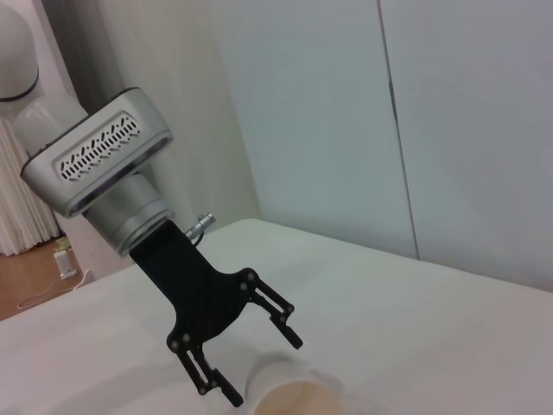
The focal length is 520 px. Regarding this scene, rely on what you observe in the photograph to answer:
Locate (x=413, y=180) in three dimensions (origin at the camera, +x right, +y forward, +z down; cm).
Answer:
(16.3, 65.3, -3.6)

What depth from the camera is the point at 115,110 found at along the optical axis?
361 millimetres

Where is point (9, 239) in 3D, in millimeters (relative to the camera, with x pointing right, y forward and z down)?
(-1946, 3764, 221)

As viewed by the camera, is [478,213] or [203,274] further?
[478,213]

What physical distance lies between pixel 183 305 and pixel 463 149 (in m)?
0.353

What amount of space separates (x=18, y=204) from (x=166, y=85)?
2.798 metres

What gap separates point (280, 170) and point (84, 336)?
40.0 centimetres

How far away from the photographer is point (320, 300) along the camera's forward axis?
647 mm

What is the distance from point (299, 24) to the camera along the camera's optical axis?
2.372 ft

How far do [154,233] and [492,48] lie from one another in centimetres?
36.3

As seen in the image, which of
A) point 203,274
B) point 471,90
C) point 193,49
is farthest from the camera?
point 193,49

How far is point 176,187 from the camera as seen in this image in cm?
166.2

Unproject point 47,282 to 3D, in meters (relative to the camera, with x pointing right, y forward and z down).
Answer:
(-1.351, 3.032, 0.421)

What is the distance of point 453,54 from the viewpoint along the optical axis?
0.547m

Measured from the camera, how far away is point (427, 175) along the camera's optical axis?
634mm

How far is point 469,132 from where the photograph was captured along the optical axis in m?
0.565

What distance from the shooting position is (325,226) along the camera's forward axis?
843mm

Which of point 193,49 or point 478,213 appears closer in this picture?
point 478,213

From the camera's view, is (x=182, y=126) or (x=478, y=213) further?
(x=182, y=126)

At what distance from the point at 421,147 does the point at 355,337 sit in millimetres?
238

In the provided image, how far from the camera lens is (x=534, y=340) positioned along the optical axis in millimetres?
486

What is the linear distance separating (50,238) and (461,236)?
3.840 metres

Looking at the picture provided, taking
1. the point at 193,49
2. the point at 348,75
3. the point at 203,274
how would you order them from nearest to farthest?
the point at 203,274
the point at 348,75
the point at 193,49
